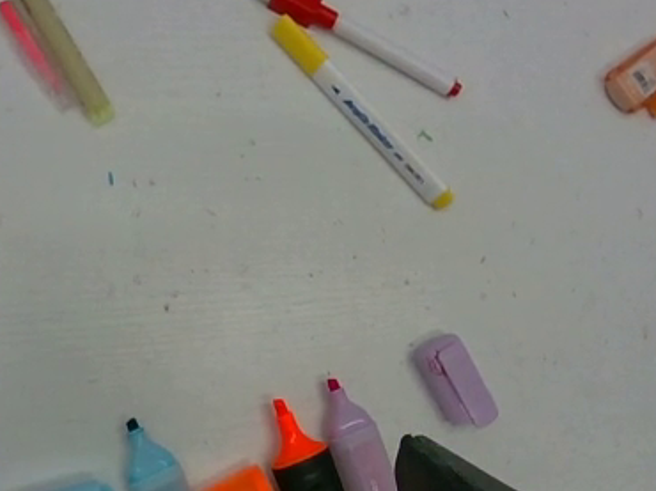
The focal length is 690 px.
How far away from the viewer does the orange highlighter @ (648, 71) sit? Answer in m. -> 0.368 metres
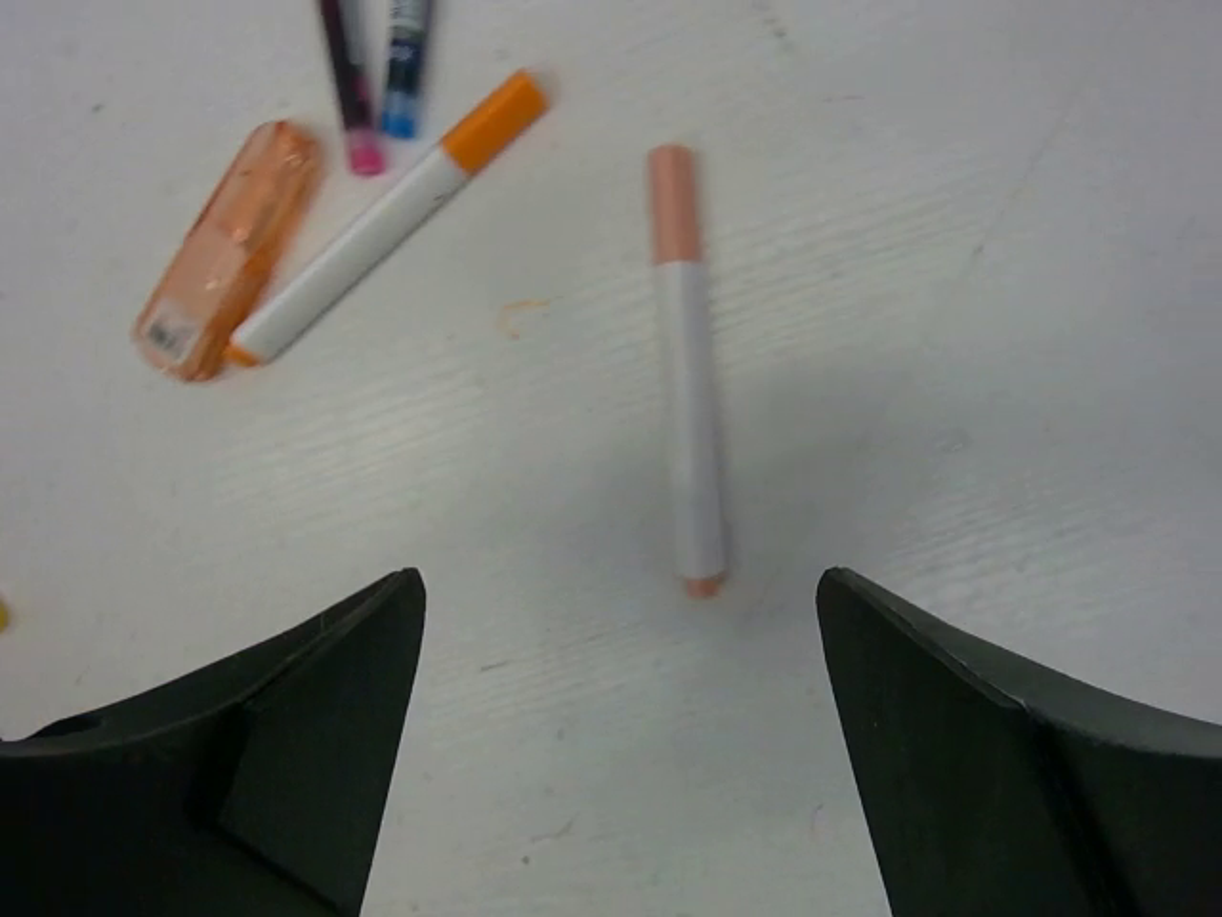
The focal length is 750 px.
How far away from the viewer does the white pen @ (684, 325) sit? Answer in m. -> 0.208 metres
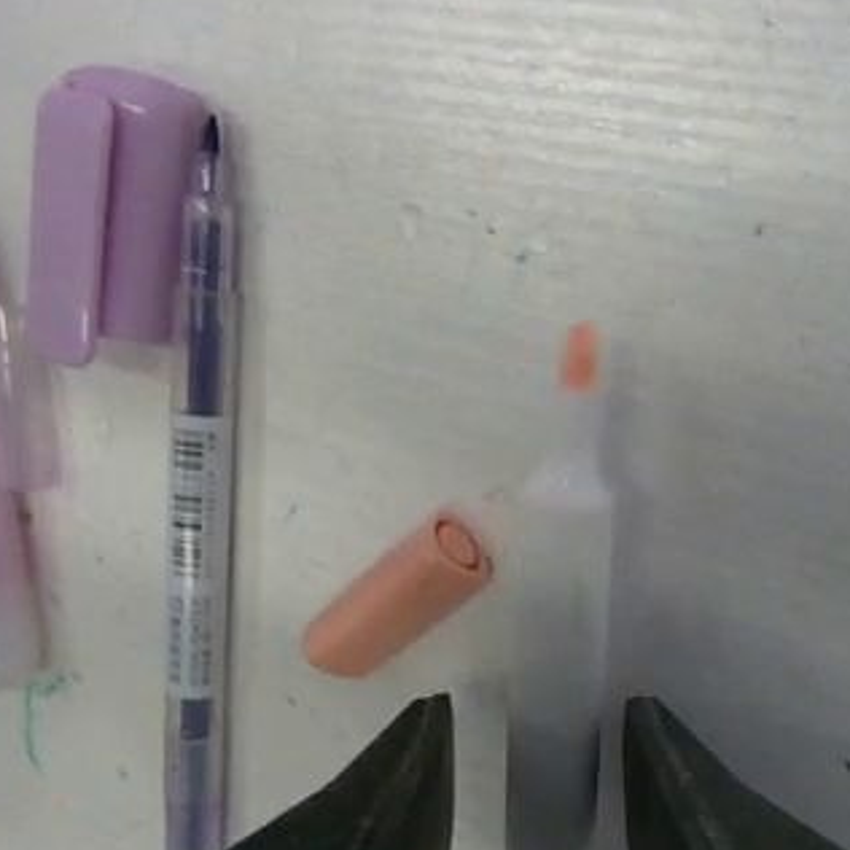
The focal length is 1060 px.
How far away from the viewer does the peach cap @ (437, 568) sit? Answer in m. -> 0.159 metres
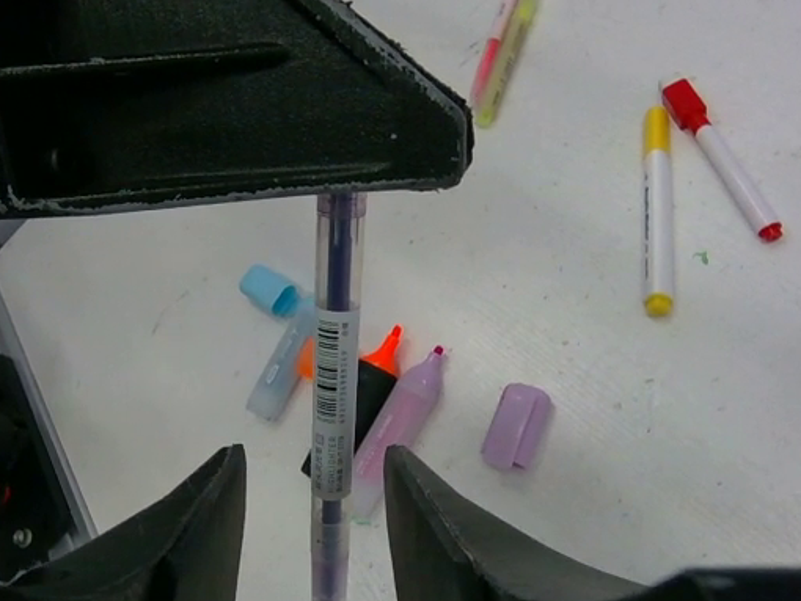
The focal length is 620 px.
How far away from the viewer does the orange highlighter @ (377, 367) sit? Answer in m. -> 0.347 metres
